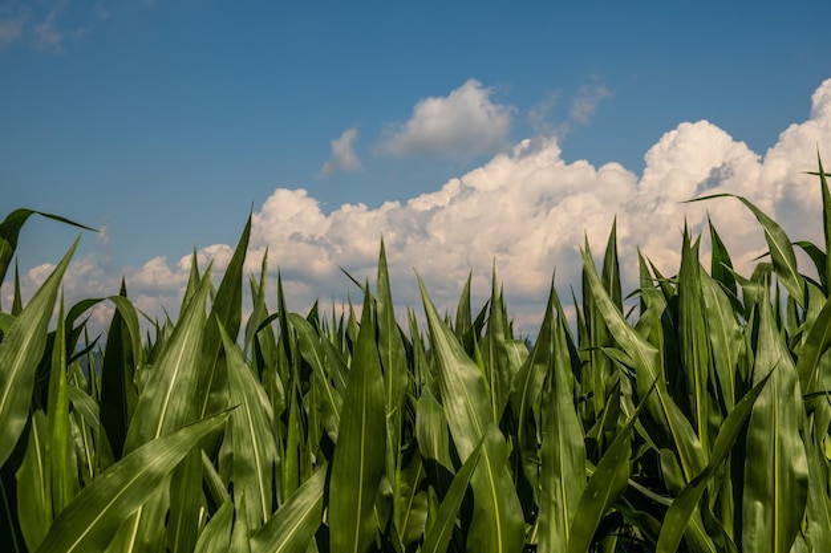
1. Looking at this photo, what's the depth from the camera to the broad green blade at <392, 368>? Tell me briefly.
Estimated at 2.34 m.
